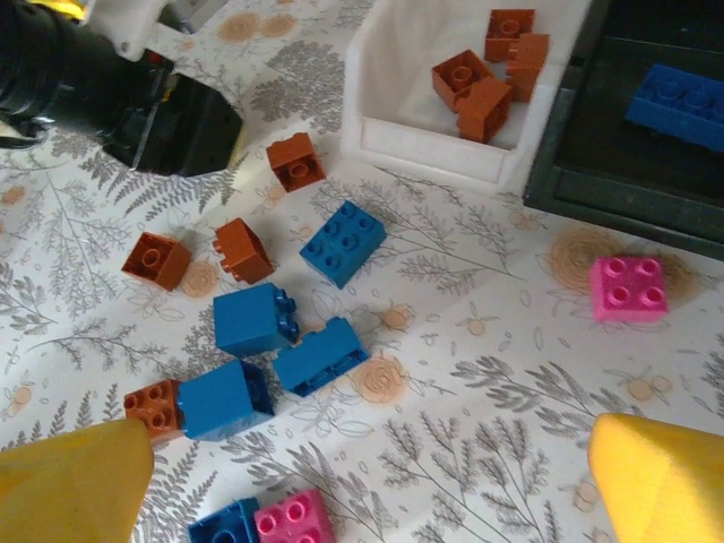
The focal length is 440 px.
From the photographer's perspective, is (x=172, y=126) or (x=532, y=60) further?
(x=532, y=60)

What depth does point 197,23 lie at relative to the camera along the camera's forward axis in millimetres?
271

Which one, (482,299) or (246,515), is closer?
(246,515)

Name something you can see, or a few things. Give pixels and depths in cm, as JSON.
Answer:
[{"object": "black tray", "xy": [600, 137], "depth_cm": 29.1}]

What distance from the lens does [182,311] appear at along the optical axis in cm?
30.4

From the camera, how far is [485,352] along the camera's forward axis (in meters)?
0.254

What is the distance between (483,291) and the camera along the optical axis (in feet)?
0.880

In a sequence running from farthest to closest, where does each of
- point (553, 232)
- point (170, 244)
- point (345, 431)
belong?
point (170, 244) > point (553, 232) > point (345, 431)

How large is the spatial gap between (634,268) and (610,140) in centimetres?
10.1

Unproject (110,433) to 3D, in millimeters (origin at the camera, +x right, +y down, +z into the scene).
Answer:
(-48, 31, 82)

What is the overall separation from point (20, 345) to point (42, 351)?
2.1 cm

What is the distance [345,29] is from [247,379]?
30.7 cm

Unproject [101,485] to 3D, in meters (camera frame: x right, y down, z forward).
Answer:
(-0.047, 0.038, 0.078)

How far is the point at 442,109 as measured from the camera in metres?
0.327

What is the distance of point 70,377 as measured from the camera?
300mm

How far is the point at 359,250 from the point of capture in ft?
0.901

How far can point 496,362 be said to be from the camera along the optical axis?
251 mm

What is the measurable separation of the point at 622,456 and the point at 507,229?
211mm
